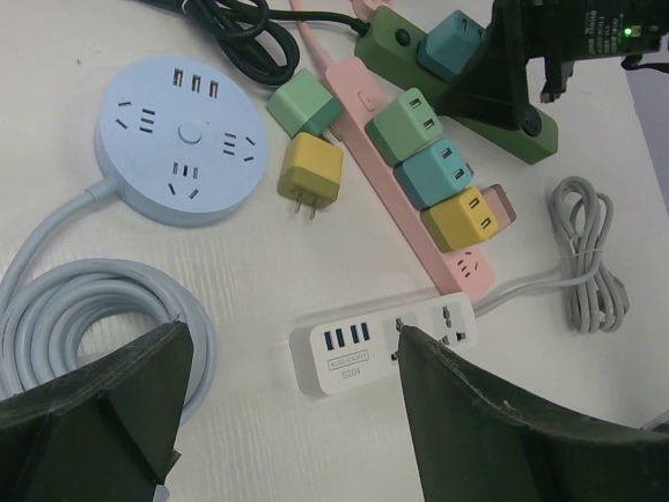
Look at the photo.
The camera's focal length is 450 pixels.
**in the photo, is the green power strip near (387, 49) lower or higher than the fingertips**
Higher

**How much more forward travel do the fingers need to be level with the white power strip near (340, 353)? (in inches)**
3.0 inches

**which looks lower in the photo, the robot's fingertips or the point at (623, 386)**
The point at (623, 386)

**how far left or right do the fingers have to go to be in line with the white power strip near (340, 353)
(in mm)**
Right by 26 millimeters

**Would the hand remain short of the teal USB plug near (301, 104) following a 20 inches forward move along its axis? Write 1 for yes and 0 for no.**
0

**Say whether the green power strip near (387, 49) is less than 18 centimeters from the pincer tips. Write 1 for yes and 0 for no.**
0

